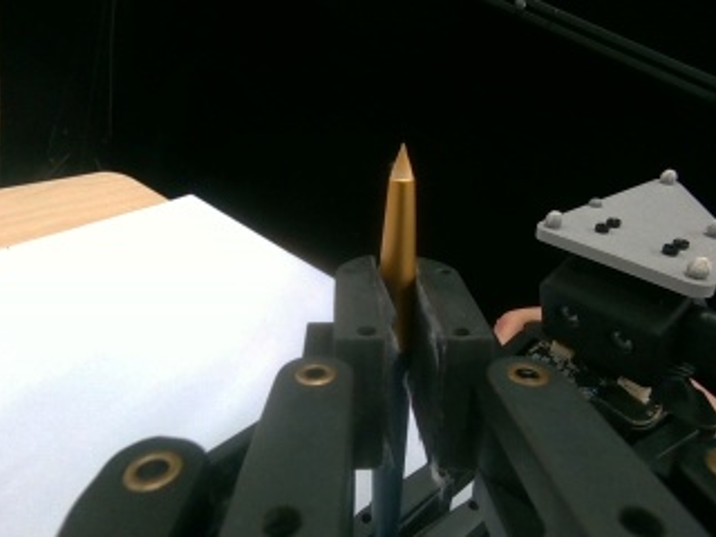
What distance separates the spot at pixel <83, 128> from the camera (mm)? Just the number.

1288

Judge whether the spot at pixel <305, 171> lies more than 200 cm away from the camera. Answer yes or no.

no

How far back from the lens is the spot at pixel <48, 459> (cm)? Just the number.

22.8

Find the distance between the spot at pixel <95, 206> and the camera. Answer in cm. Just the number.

46.0

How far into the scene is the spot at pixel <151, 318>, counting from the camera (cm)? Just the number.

33.6

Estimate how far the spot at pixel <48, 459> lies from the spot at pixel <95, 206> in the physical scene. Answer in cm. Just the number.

29.7

